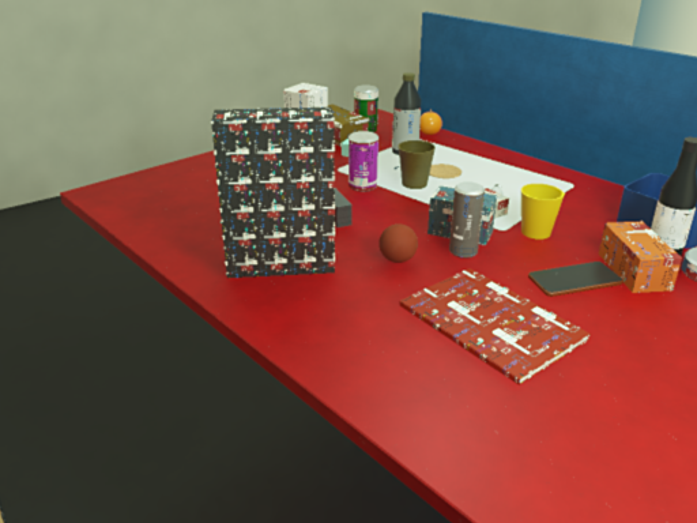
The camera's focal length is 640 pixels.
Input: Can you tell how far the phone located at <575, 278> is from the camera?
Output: 1115 mm
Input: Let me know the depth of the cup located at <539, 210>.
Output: 1217 mm
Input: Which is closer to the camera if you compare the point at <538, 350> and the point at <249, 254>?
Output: the point at <538, 350>
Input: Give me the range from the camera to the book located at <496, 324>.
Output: 995 mm
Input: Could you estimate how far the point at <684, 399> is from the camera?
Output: 868 mm
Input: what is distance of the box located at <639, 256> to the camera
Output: 1066 mm
